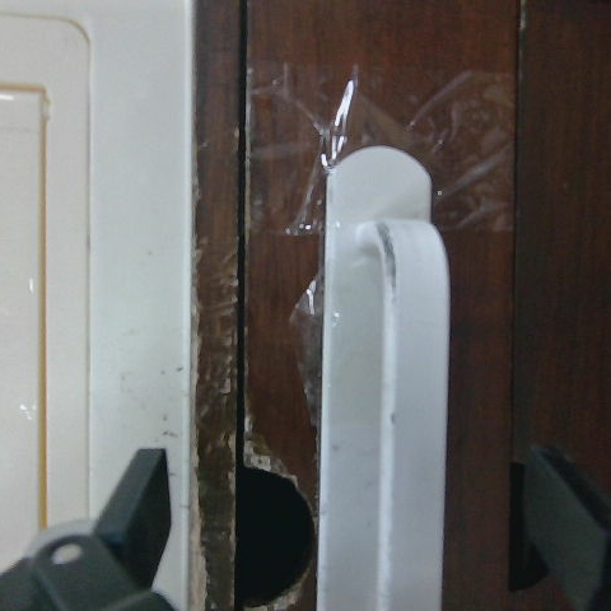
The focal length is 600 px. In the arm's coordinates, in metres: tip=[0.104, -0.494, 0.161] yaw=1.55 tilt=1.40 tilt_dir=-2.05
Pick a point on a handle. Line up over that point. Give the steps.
Handle: pixel (386, 330)
Going straight down, the gripper lands at: (370, 447)
Gap right in the picture ~ 0.028 m
Gap up in the picture ~ 0.027 m
Picture right, in the arm's axes = (cos(yaw), sin(yaw)) = (cos(1.55), sin(1.55)) = (0.021, 1.000)
Picture up, in the arm's axes = (-sin(yaw), cos(yaw)) = (-1.000, 0.021)
Move = gap right * picture right + gap up * picture up = 0.028 * (0.021, 1.000) + 0.027 * (-1.000, 0.021) = (-0.026, 0.029) m
Target = tip + move = (0.104, -0.494) + (-0.026, 0.029) = (0.078, -0.465) m
Distance to move = sqrt((-0.026)**2 + 0.029**2) = 0.039 m
Already lined up (within 0.02 m)? 0.039 >= 0.02, so no
